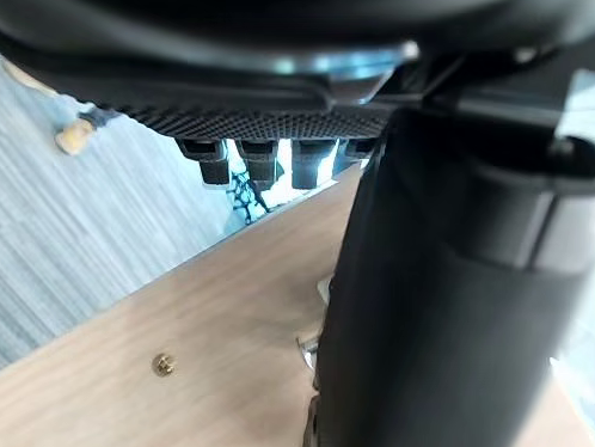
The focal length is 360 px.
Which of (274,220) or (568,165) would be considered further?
(274,220)

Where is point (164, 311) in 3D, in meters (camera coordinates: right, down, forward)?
(-0.053, 0.035, 0.137)

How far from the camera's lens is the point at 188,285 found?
138 millimetres

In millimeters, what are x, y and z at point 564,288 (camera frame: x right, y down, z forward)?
(33, 8, 45)

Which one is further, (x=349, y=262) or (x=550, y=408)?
(x=550, y=408)

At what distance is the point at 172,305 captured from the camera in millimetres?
137

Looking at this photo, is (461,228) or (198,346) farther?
(198,346)

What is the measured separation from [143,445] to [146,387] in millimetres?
22

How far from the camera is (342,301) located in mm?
63

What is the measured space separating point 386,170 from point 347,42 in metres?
0.018

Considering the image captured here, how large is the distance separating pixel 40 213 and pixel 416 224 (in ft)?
4.660

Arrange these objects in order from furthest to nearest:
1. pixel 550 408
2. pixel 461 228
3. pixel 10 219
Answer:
pixel 10 219 > pixel 550 408 > pixel 461 228

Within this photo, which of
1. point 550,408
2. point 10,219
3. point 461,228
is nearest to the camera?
point 461,228

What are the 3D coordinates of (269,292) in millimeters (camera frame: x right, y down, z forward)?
(-11, 26, 134)

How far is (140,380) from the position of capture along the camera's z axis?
0.135m

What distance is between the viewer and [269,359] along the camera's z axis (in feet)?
0.430

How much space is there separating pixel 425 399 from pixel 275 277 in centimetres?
8.7

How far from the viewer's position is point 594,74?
0.049 meters

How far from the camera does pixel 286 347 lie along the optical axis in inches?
5.16

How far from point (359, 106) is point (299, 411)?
0.363 ft

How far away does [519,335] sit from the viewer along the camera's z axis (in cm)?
4.7

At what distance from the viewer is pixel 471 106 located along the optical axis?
0.161 feet

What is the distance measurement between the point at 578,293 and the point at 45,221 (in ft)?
4.674
